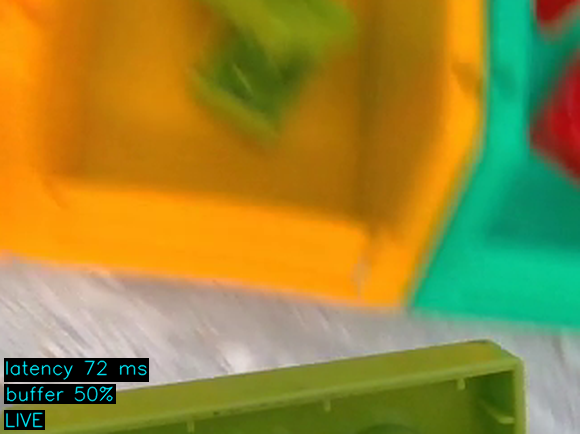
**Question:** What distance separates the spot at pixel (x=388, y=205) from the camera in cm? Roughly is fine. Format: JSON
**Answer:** {"estimate_cm": 21}

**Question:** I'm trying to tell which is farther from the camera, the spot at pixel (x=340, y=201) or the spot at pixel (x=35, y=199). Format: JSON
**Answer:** {"estimate": "spot at pixel (x=340, y=201)"}

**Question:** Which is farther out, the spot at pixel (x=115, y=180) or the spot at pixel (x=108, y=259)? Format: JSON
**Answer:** {"estimate": "spot at pixel (x=115, y=180)"}

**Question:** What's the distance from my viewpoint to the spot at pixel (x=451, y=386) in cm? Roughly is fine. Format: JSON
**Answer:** {"estimate_cm": 9}

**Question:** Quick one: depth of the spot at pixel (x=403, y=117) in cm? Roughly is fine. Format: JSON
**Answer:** {"estimate_cm": 21}

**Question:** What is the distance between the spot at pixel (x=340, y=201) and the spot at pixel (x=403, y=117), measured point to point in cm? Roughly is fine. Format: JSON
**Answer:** {"estimate_cm": 5}

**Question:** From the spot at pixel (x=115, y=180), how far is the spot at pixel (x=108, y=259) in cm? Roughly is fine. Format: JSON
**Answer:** {"estimate_cm": 4}

